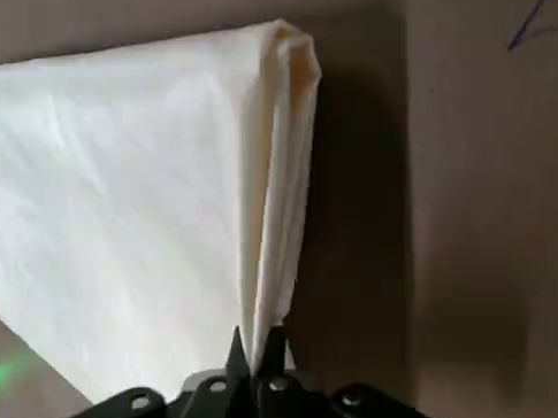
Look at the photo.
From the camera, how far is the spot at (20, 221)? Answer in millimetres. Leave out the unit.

315

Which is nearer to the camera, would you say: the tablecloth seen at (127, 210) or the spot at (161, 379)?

tablecloth seen at (127, 210)

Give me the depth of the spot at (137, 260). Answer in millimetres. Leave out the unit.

211

